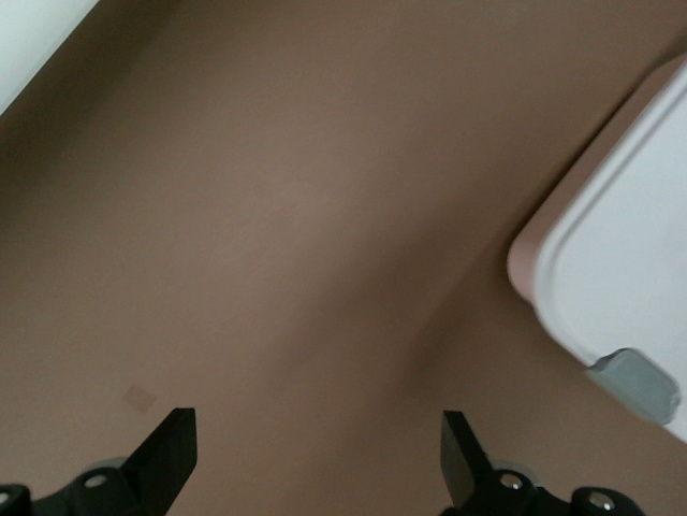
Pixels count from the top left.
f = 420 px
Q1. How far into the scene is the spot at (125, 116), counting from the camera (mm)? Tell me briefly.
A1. The range from the camera to the spot at (125, 116) is 405 millimetres.

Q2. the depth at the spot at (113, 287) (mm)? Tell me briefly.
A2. Along the camera's viewing axis, the spot at (113, 287) is 426 millimetres out.

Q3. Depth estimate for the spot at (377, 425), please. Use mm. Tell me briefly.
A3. The camera sees the spot at (377, 425) at a depth of 456 millimetres.

